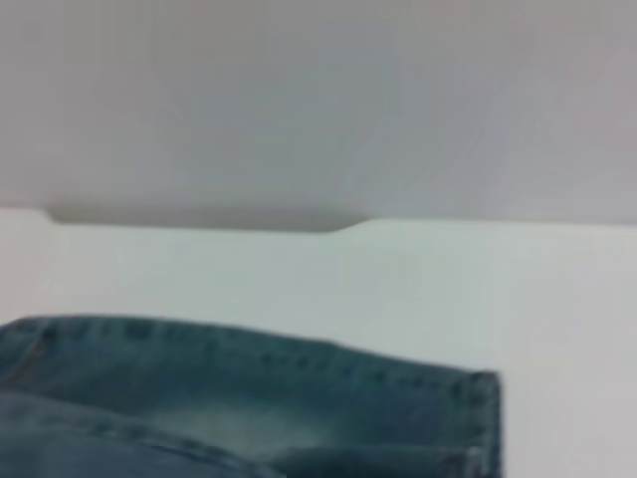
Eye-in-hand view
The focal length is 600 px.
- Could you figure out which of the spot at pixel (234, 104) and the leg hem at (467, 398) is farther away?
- the spot at pixel (234, 104)
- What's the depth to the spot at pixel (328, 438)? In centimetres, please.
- about 41.9 cm
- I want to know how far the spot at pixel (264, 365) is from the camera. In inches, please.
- about 18.6 in
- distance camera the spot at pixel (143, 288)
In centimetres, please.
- about 57.3 cm
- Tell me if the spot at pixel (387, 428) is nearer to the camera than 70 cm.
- yes
